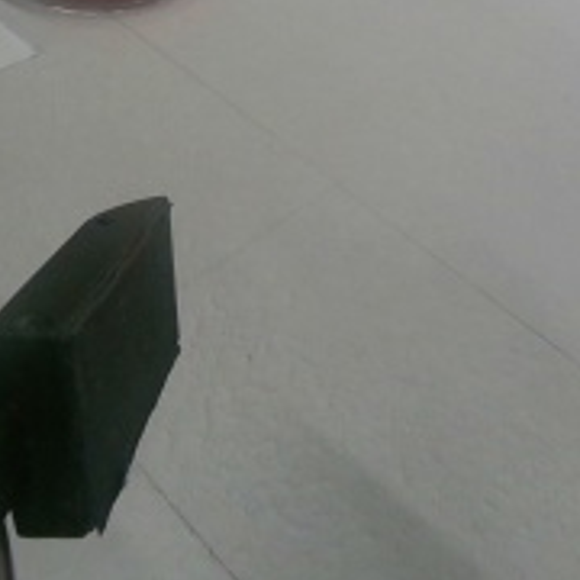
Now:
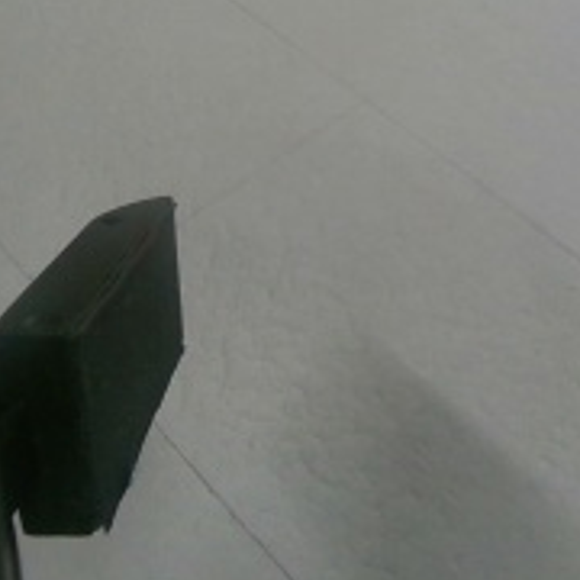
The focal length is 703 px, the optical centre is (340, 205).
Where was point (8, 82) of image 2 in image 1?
[21, 171]
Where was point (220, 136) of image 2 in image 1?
[207, 218]
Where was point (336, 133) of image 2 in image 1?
[310, 214]
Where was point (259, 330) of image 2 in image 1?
[238, 390]
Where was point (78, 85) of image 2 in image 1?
[83, 173]
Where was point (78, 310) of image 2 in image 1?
on the gripper
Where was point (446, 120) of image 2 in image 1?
[408, 201]
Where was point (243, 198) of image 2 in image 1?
[226, 272]
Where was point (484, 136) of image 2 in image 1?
[442, 215]
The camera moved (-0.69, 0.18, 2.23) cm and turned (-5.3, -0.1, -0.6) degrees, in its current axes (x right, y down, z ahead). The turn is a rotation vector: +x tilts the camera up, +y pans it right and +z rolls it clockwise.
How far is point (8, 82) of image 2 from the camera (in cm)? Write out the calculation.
In image 1: (21, 171)
Lens distortion: small
With the camera's turn undone = (21, 171) rotated by (5.3, 0.1, 0.6) degrees = (20, 102)
Shift in y = 102 - 82 = 20 px
Pixels from centre = 102 - 205 = -103 px
Depth = (focal length * move down - pixels from centre * move ahead) / shift = (703 * 0.18 - (-103) * 2.23) / 20 = (126.54 - (-229.69)) / 20 = 356.23 / 20 = 17.8 cm
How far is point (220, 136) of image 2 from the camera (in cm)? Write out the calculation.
In image 1: (207, 218)
Lens distortion: small
With the camera's turn undone = (207, 218) rotated by (5.3, 0.1, 0.6) degrees = (208, 151)
Shift in y = 151 - 136 = 15 px
Pixels from centre = 151 - 205 = -54 px
Depth = (focal length * move down - pixels from centre * move ahead) / shift = (703 * 0.18 - (-54) * 2.23) / 15 = (126.54 - (-120.42)) / 15 = 246.96 / 15 = 16.5 cm
